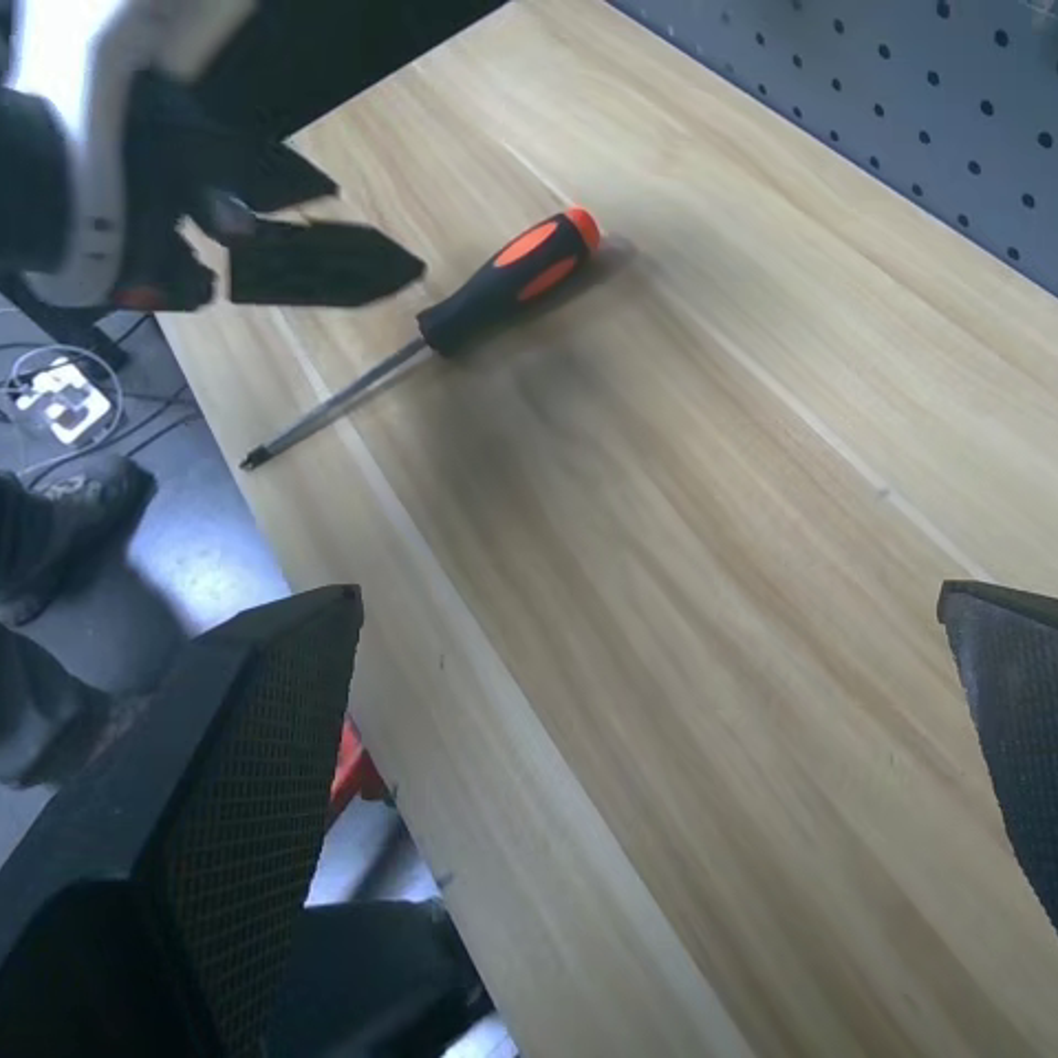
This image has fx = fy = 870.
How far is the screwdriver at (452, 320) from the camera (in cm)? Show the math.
Real size ≈ 19.0 cm
Edges: (240, 465), (595, 223)
Apparent size = √((595 − 240)² + (465 − 223)²) = 430 px
Distance = focal length × real size ÷ apparent size = 870 × 19.0 ÷ 430 = 38.4 cm
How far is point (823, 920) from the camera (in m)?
0.251
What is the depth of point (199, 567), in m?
1.236
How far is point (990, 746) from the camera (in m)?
0.094
